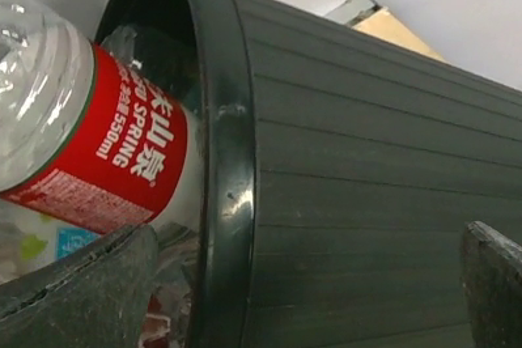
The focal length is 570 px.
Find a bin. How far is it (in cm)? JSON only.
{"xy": [373, 148], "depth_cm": 19.9}
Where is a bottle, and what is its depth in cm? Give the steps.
Pixel: (4, 109)
Edge pixels: (14, 202), (73, 27)
Apparent size = √((73 - 14)² + (202 - 27)²) = 185 px
Physical size ≈ 6.0 cm
Depth = focal length · physical size / apparent size = 570 · 6.0 / 185 = 18.5 cm
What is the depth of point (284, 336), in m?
0.168
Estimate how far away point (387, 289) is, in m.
0.191
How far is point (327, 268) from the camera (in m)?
0.175
